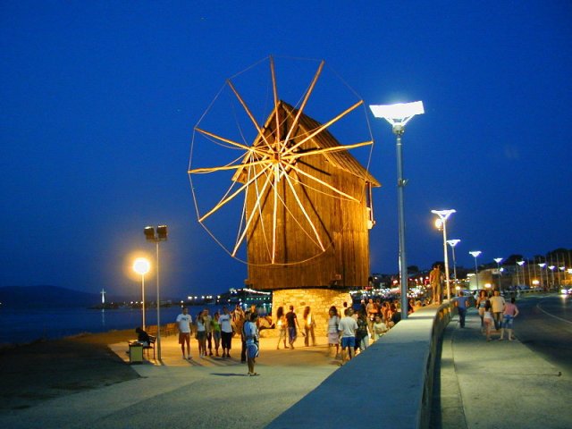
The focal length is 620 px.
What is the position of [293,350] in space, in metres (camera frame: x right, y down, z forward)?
(0.29, 5.15, 23.50)

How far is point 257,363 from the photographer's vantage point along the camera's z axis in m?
19.2

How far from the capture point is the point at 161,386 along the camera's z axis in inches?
582

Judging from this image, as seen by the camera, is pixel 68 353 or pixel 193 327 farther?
pixel 193 327

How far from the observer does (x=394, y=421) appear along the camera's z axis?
5.50m

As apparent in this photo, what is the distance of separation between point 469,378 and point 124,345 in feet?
65.5

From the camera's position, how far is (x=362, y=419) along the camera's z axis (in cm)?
562

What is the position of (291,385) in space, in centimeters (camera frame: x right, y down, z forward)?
(13, 386, 1403)

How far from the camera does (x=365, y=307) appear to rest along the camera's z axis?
1235 inches

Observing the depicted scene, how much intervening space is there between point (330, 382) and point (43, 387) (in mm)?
9981

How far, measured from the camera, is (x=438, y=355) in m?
17.5

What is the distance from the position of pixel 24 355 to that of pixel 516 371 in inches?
715

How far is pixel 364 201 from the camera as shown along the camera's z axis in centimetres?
3519

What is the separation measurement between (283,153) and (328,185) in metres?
2.92

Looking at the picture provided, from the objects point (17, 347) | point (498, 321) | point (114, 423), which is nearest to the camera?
point (114, 423)

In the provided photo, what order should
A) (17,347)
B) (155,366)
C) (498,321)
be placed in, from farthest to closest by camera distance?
(17,347) > (498,321) > (155,366)

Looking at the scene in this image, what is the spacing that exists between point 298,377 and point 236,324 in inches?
540

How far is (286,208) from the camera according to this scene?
32.8m

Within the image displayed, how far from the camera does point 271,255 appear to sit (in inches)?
1300

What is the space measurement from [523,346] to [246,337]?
966cm

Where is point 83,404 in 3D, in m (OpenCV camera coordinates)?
(-4.08, 3.83, 12.54)

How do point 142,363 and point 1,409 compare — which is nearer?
point 1,409

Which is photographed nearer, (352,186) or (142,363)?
(142,363)
